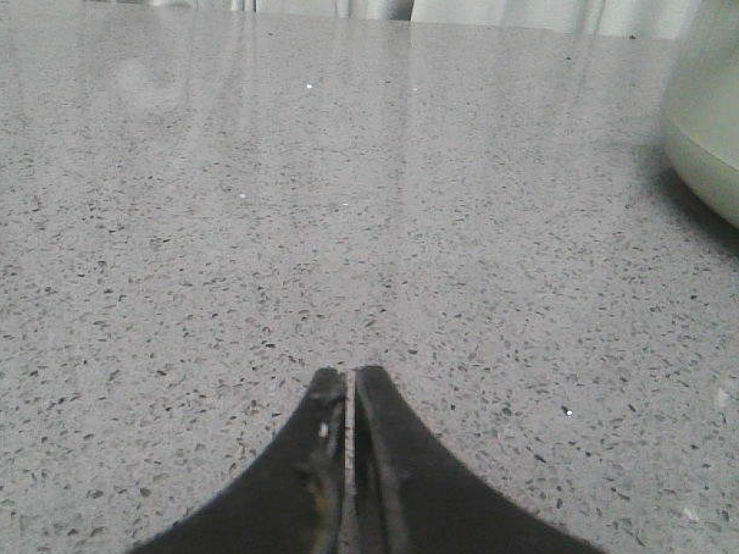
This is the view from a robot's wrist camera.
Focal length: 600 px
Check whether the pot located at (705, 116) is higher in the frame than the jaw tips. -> Yes.
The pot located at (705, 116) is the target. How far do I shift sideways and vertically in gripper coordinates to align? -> Right by 149 millimetres and up by 43 millimetres.
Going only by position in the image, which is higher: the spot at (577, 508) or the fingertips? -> The fingertips.
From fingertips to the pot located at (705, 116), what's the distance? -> 220 millimetres.
